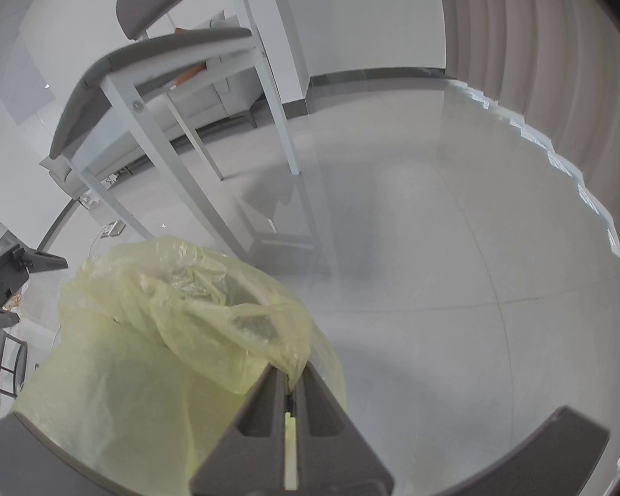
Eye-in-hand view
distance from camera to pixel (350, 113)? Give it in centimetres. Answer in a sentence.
It's 88 cm away.
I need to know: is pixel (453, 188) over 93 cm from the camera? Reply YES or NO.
NO
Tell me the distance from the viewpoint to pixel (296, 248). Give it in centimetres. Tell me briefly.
Roughly 45 cm from the viewpoint.
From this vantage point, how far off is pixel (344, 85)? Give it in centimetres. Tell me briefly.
Depth: 130 cm.
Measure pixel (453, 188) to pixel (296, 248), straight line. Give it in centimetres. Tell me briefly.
Somewhere around 45 cm.
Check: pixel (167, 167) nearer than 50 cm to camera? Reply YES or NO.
YES
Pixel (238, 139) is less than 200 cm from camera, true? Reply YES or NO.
YES
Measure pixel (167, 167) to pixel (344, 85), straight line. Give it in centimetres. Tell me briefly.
Close to 166 cm.
